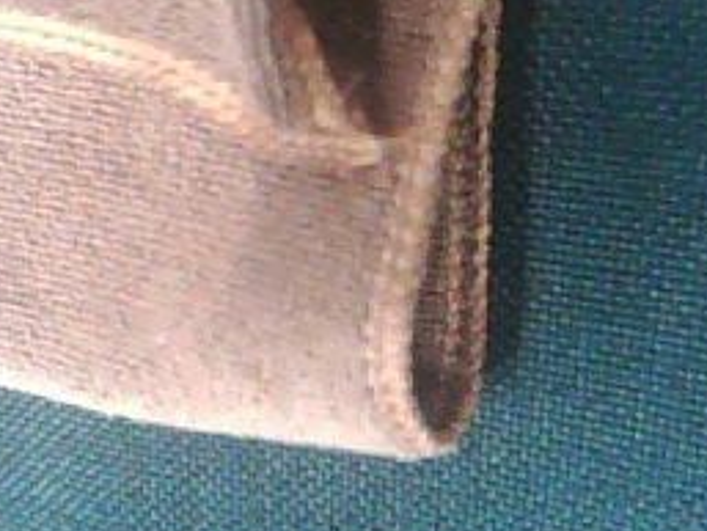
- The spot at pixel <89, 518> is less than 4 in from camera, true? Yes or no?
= no
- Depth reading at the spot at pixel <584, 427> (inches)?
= 6.9
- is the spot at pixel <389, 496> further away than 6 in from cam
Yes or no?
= yes
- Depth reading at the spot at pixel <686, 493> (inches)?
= 6.9
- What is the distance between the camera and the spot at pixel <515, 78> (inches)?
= 6.4
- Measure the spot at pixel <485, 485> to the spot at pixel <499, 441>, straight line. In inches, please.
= 0.3
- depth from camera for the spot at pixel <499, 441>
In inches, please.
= 7.1
